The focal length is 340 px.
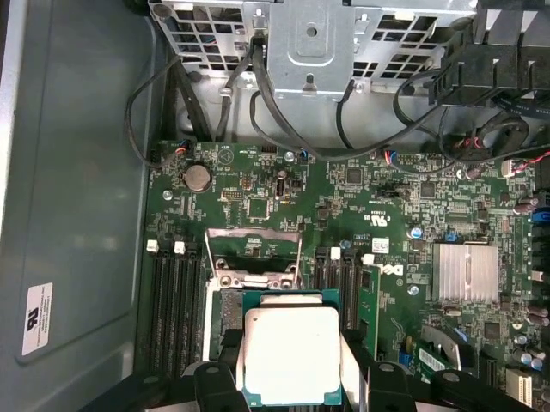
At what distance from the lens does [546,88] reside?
0.199 m

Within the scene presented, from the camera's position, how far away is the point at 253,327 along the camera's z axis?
15.4 centimetres

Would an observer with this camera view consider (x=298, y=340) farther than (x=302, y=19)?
No

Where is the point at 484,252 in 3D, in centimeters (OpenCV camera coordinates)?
(15.8, 3.2, 25.2)

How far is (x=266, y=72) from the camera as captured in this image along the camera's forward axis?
201mm

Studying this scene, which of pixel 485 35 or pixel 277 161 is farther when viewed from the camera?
pixel 277 161

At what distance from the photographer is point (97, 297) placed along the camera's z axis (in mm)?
209

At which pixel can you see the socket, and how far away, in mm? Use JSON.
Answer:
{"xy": [227, 311], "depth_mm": 259}

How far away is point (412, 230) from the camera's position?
25.7 centimetres

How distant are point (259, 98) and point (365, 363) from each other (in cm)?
23.2

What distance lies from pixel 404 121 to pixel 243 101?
5.18 inches

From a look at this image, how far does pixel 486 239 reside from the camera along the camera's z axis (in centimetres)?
25.9

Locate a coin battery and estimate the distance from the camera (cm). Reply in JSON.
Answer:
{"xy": [198, 178], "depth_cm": 26.4}

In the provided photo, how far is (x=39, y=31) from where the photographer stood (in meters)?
0.143

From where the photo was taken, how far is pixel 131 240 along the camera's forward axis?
0.251 metres

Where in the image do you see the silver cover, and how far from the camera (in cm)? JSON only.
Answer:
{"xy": [292, 356], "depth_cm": 15.3}

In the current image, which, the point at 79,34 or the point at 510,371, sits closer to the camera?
the point at 79,34

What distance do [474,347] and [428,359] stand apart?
6.7 cm

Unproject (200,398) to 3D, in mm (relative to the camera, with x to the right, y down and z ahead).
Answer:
(-20, 51, 92)

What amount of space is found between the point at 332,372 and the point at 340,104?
20.3 centimetres

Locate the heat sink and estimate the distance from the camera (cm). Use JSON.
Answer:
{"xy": [464, 272], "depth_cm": 25.1}
